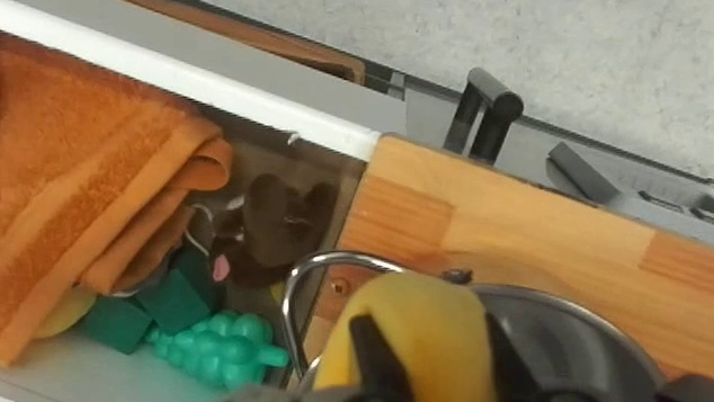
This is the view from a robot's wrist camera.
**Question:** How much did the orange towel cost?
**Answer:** Can't tell from the photo.

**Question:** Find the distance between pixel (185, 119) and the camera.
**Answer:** Roughly 38.5 cm from the viewpoint.

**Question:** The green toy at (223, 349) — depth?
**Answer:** Roughly 44.2 cm from the viewpoint.

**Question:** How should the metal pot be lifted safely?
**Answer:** Grip its handles and keep it level.

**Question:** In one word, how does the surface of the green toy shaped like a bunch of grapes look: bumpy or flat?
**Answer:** Bumpy

